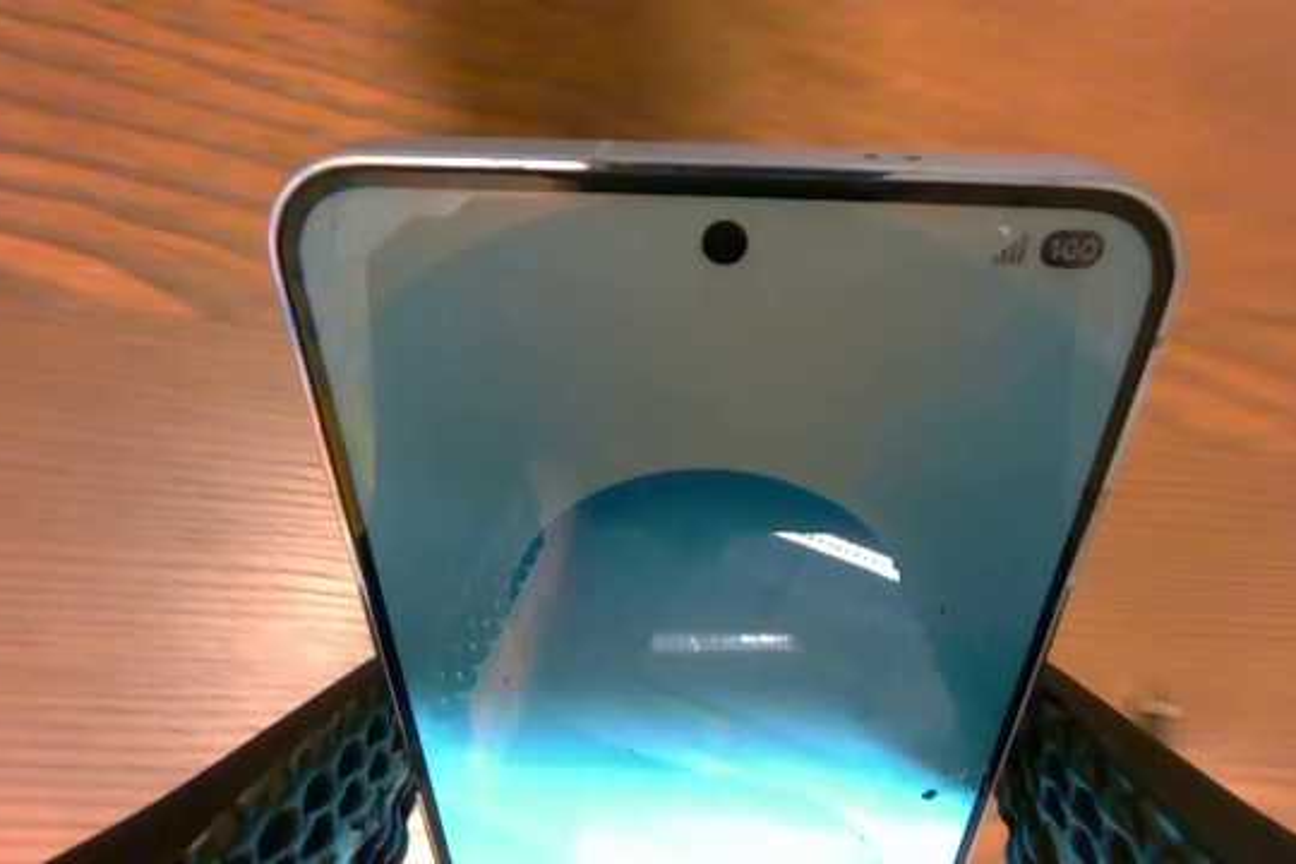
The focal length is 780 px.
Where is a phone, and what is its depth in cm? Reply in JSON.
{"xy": [726, 382], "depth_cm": 6.6}
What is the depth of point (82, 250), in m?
0.203
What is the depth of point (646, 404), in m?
0.067
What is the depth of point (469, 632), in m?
0.081
